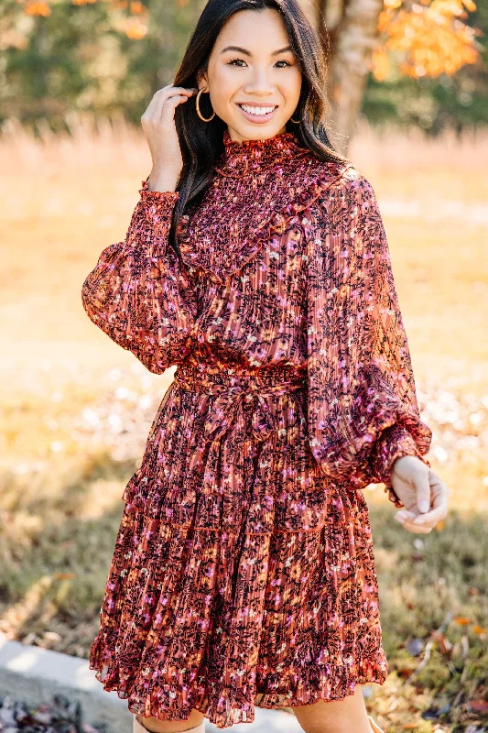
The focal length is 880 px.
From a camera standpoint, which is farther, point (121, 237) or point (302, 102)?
point (121, 237)

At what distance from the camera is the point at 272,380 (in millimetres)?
2096

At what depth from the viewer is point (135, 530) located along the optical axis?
220cm

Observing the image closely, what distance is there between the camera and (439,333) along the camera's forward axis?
7.91 meters

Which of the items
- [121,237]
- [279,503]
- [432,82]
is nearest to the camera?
[279,503]

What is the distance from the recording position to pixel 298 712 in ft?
6.89

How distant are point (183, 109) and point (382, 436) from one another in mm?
1032

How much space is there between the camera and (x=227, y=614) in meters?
2.02

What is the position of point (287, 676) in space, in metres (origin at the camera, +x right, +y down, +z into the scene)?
(0.10, 0.71, 2.04)

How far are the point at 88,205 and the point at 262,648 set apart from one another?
12.4m

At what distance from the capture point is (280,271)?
6.76 feet

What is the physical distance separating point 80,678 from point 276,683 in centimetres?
109

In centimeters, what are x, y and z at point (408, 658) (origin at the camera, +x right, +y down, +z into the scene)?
(59, 104, 315)

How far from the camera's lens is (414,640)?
3.28 meters

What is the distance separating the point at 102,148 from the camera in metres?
14.8

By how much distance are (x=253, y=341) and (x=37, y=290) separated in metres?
9.31

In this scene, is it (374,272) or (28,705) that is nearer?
(374,272)

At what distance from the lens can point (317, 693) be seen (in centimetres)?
201

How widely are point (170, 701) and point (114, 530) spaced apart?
218 cm

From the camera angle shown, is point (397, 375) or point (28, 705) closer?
point (397, 375)

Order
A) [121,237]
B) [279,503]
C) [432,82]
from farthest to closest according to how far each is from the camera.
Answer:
[432,82] → [121,237] → [279,503]

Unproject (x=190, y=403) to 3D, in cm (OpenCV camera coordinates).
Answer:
(-13, 9, 214)

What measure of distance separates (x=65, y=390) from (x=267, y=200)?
14.1 feet
